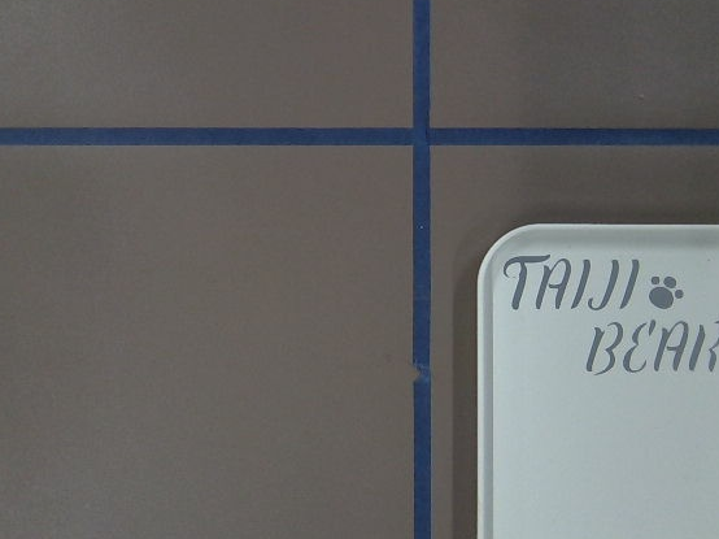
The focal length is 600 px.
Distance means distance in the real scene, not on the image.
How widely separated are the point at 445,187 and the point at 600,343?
12.6cm

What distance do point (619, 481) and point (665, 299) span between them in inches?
4.24

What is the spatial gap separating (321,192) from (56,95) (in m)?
0.161

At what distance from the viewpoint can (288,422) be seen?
347 millimetres

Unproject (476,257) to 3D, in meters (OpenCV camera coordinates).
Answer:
(0.068, -0.007, 0.350)

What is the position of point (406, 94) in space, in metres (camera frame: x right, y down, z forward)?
(0.027, -0.101, 0.349)

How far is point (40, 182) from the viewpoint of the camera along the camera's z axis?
34.1 cm

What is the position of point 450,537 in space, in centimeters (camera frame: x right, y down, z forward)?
(5.3, 15.5, 34.9)

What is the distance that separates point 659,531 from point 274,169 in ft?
0.998

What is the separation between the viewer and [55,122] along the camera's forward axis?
1.121 feet

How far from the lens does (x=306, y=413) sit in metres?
0.347

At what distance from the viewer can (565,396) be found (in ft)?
1.147

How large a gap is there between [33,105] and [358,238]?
20.1 cm

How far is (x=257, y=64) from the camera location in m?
0.345

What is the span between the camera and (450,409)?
34.9 cm

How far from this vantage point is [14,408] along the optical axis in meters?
0.341

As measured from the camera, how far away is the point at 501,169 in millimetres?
351

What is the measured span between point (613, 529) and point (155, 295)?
29.6 centimetres
